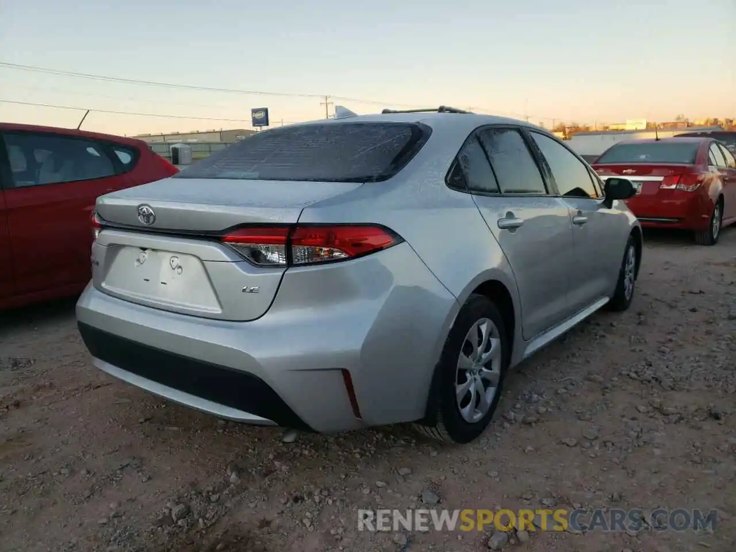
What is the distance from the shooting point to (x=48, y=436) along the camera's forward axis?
2.95 metres

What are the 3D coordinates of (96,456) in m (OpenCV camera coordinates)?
(-1.23, 0.82, 2.77)

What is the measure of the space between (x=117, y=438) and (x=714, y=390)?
315 cm

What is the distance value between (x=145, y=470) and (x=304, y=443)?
0.70 metres

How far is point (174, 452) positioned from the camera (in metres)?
2.80

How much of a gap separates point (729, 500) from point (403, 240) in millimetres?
1623

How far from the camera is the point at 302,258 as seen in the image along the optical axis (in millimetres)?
2127

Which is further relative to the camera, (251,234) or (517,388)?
(517,388)

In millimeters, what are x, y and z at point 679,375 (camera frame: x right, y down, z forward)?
(1834, 588, 3596)

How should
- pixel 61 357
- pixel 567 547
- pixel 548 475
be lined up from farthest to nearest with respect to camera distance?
pixel 61 357 → pixel 548 475 → pixel 567 547

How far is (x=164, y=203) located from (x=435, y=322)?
116 centimetres

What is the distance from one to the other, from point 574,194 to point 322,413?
2.43 metres

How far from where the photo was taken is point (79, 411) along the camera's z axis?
3.21 m

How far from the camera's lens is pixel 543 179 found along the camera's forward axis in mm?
3516

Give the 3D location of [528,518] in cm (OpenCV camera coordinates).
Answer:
(60, 91, 230)

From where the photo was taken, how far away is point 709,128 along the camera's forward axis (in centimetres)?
2342

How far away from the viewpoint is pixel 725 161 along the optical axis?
28.6 feet

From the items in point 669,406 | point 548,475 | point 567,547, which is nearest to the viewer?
point 567,547

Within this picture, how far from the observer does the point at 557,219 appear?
11.3ft

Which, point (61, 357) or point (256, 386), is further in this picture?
point (61, 357)

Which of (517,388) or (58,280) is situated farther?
(58,280)

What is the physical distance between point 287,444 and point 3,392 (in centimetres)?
181

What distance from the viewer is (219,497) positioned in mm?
2453
